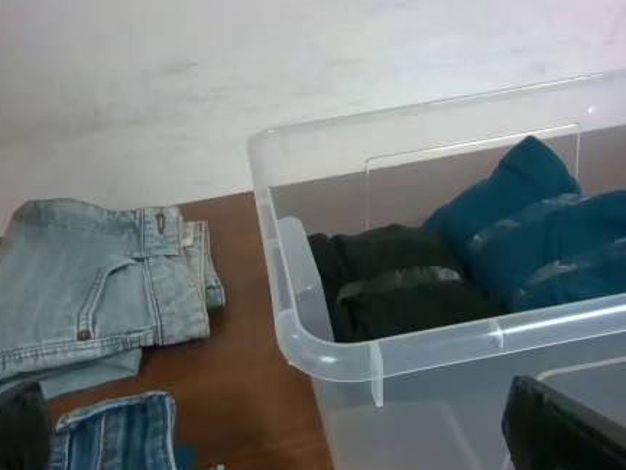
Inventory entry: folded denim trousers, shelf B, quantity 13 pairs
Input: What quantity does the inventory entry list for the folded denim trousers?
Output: The entry lists 13 pairs.
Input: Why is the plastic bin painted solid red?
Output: It isn't red; it's clear plastic.
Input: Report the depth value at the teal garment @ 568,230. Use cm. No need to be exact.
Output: 32
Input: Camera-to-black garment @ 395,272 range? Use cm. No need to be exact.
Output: 33
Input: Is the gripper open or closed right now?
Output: The gripper looks open, with its dark fingers far apart at the two lower edges of the view.
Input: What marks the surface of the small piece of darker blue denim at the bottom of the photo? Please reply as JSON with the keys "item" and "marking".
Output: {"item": "darker blue denim", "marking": "faded lighter streaks"}
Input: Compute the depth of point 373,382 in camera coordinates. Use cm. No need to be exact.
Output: 18
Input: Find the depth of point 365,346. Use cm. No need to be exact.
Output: 18
